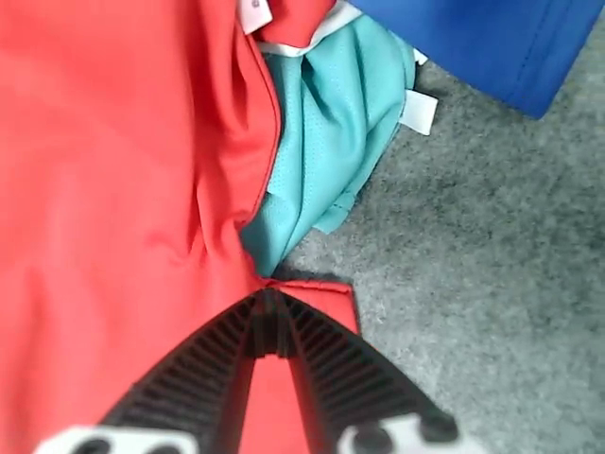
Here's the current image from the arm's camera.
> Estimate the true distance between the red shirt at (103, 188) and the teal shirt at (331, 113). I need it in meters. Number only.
0.085
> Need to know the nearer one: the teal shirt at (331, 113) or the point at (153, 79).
point at (153, 79)
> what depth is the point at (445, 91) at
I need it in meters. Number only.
0.162
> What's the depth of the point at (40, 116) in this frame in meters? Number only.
0.144
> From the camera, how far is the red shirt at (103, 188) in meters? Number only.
0.153
